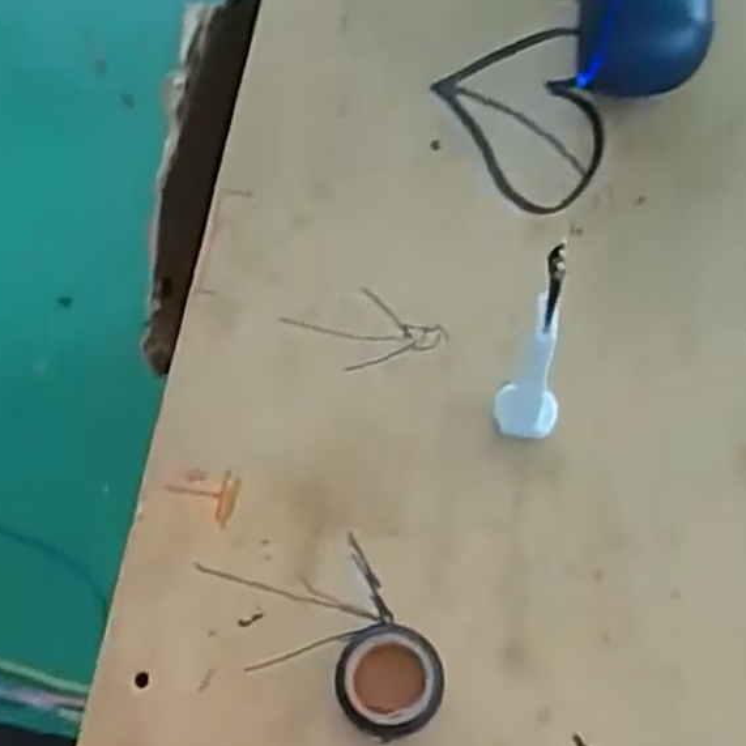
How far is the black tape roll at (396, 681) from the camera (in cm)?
43.2
